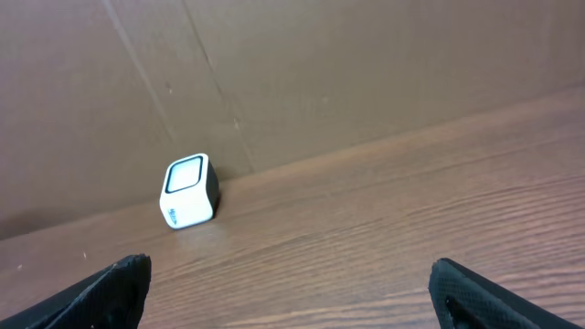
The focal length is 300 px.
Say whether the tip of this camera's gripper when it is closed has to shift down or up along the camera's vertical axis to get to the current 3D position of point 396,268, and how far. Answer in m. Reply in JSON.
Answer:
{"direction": "down", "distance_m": 0.078}

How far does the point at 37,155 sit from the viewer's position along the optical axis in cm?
70.6

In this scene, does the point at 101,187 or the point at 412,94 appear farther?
the point at 101,187

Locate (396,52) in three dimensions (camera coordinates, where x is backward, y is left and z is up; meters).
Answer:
(-0.541, -0.195, 0.202)

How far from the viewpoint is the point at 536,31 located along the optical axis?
0.511 metres

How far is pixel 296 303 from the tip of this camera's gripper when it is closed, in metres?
0.249

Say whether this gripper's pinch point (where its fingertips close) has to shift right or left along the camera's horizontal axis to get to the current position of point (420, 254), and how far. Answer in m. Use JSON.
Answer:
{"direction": "right", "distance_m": 0.142}

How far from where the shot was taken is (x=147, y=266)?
0.313 ft

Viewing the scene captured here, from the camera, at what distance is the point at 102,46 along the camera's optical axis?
0.578m

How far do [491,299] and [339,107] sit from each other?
0.545 meters

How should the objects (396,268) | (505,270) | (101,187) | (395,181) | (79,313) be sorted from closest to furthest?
(79,313)
(505,270)
(396,268)
(395,181)
(101,187)

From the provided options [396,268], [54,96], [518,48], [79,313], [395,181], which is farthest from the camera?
[54,96]

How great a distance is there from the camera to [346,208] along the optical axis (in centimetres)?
43.6

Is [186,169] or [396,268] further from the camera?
[186,169]

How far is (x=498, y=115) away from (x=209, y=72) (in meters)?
0.552

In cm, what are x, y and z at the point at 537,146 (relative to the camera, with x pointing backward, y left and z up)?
(-42.2, -35.7, 2.3)

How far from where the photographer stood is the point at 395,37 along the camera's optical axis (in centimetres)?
53.0

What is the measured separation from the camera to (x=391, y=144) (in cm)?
57.3

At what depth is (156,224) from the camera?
0.586 meters

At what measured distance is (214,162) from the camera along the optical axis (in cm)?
66.7

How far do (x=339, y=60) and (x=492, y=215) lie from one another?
36.0 cm

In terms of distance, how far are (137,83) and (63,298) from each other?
631mm

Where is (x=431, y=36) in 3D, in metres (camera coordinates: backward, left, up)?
(-0.525, -0.253, 0.226)

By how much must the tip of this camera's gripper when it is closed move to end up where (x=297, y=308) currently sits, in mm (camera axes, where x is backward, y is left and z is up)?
(-216, -8, -118)

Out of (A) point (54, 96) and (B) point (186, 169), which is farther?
(A) point (54, 96)

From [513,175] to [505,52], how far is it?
274 mm

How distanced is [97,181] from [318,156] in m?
0.542
